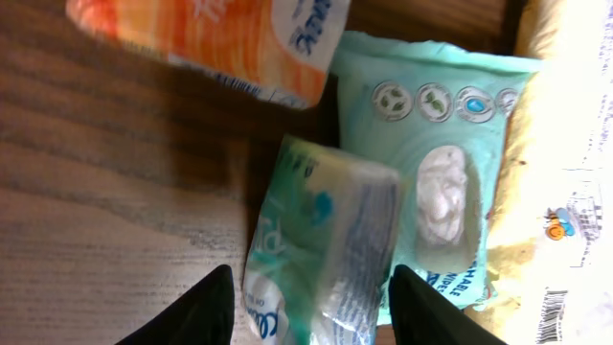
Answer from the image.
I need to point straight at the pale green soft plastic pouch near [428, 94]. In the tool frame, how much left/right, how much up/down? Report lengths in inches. It's 1.6 in to the right and 2.0 in up.
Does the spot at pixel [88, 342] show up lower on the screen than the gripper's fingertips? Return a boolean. True.
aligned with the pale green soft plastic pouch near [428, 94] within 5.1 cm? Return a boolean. false
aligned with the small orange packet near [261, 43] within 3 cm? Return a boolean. false
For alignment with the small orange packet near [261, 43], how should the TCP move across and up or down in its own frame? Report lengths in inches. The in-plane displacement from the gripper axis to the small orange packet near [261, 43] amounts to 0.5 in to the left and 2.6 in up.
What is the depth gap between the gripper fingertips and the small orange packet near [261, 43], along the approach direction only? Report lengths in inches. Approximately 1.1 in.
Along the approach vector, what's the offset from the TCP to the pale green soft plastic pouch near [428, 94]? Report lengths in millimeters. Still 36 mm.
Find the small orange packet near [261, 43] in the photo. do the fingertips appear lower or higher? In the photo, the fingertips appear lower than the small orange packet near [261, 43].
